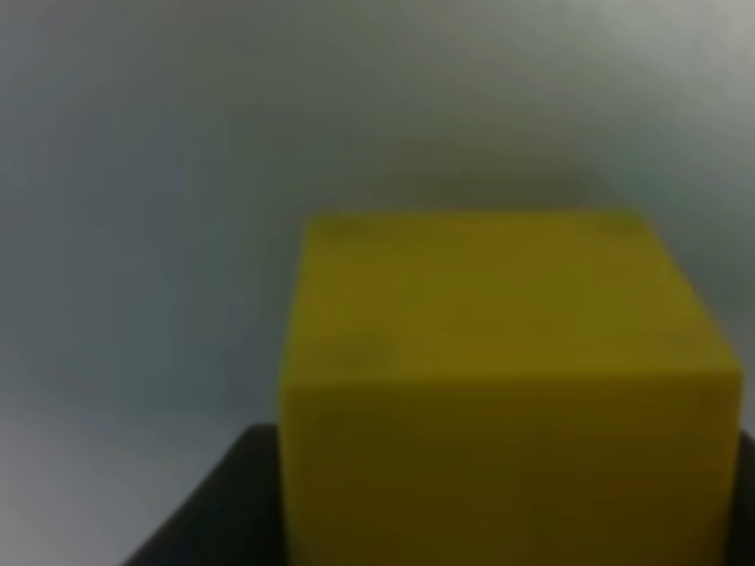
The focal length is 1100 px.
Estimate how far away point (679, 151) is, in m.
0.147
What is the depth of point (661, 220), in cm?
15.1
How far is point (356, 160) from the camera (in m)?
0.151
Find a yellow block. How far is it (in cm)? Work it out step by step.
Location: (550, 516)
Endpoints: (282, 422), (737, 422)
Size in the image = 737 - 282 = 455 px
True size: about 4.3 cm
Distance = focal length * true size / size in the image = 1100 * 4.3 / 455 = 10.4 cm
